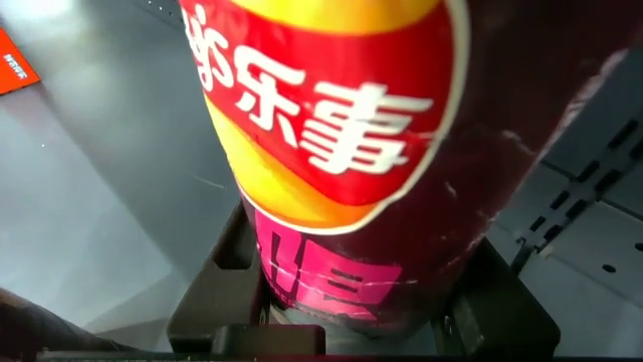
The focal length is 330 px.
Please tell me the depth of point 87,131 as seen from the camera. Roughly is fine. Answer in a sentence.
It's about 287 millimeters away.
Could you check which is nearer to the camera, point 529,249 or point 304,292? Answer in a sentence.
Point 304,292 is closest.
What is the depth value of point 546,321? Roughly is fine. Tell me briefly.
70 millimeters.
What is the depth value of point 118,337? Roughly is fine. Tell me briefly.
177 millimeters or so.
What distance separates point 547,191 from the camera? Roughly is fine. Tell me briefly.
Roughly 172 millimeters from the viewpoint.
Using depth, how far is point 118,337 from point 546,321? Roughly is fine. Tell me briefly.
Around 199 millimeters.
Based on this photo, what's the distance between point 87,131 and point 547,191? Roughly is fine. Tell me briefly.
Best guess: 346 millimeters.
Estimate how far from the lens point 557,221 is. Roughly is fine. Tell me briefly.
170 millimeters from the camera.
